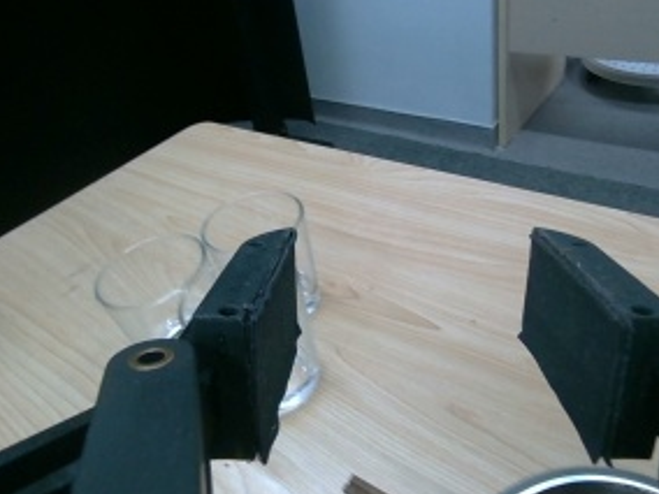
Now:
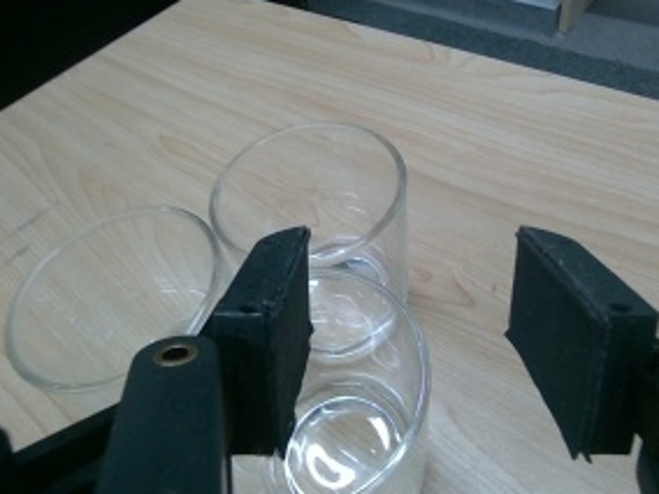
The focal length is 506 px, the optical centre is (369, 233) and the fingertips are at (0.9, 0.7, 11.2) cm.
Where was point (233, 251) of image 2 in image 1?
[216, 256]
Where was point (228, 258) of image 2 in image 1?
[212, 263]
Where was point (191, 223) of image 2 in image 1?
[189, 242]
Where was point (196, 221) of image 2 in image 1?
[192, 239]
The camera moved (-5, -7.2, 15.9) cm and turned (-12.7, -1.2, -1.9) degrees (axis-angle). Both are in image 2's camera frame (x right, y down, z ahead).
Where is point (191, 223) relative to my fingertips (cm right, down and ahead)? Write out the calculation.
Same point in image 1: (189, 242)
Lens distortion: small
With the camera's turn undone = (189, 242) rotated by (12.7, 1.2, 1.9) degrees = (199, 123)
Shift in y = 123 - 223 = -100 px
Pixels from centre = 123 - 233 = -110 px
Depth = (focal length * move down - pixels from centre * move ahead) / shift = (506 * (-7.2) - (-110) * 15.9) / (-100) = (-3643.2 - (-1749)) / (-100) = -1894.2 / (-100) = 18.9 cm
Right of the camera = (x - centre x) * depth / focal length = (191 - 369) * 18.9 / 506 = -6.6 cm
Down from the camera = (y - centre y) * depth / focal length = (223 - 233) * 18.9 / 506 = -0.4 cm
From the fingertips = (right, down, depth) - fingertips = (-6.6, -0.4, 18.9) - (0.9, 0.7, 11.2) = (-7.5, -1.1, 7.7) cm
Would the fingertips close on that exact spot? no
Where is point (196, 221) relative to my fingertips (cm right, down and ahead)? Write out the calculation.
Same point in image 1: (192, 239)
Lens distortion: small
With the camera's turn undone = (192, 239) rotated by (12.7, 1.2, 1.9) degrees = (202, 120)
Shift in y = 120 - 221 = -101 px
Pixels from centre = 120 - 233 = -113 px
Depth = (focal length * move down - pixels from centre * move ahead) / shift = (506 * (-7.2) - (-113) * 15.9) / (-101) = (-3643.2 - (-1796.7)) / (-101) = -1846.5 / (-101) = 18.3 cm
Right of the camera = (x - centre x) * depth / focal length = (196 - 369) * 18.3 / 506 = -6.3 cm
Down from the camera = (y - centre y) * depth / focal length = (221 - 233) * 18.3 / 506 = -0.4 cm
From the fingertips = (right, down, depth) - fingertips = (-6.3, -0.4, 18.3) - (0.9, 0.7, 11.2) = (-7.2, -1.1, 7.1) cm
Would the fingertips close on that exact spot? no
